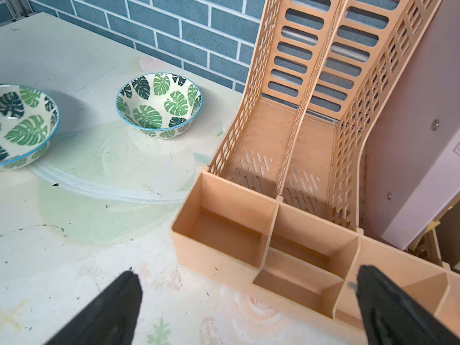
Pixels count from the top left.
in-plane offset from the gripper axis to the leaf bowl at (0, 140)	35cm left; 6cm down
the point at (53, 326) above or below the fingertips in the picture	below
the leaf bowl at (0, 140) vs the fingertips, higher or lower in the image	higher
